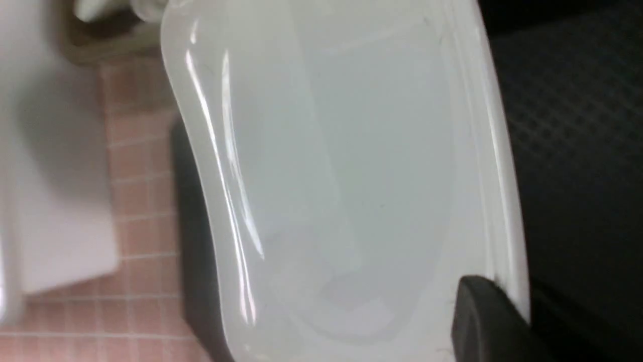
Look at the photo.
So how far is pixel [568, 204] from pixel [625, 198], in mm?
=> The vector from pixel [568, 204] to pixel [625, 198] has a length of 34mm.
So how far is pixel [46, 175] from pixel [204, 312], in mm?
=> The vector from pixel [46, 175] to pixel [204, 312] has a length of 190mm.
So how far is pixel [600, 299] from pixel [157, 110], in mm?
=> The vector from pixel [600, 299] to pixel [157, 110] has a length of 425mm.
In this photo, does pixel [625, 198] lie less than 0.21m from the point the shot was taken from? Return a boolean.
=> false
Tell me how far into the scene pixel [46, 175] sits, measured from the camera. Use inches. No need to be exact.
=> The depth of pixel [46, 175] is 16in.
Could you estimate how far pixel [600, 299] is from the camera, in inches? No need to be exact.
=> Along the camera's viewing axis, pixel [600, 299] is 12in out.
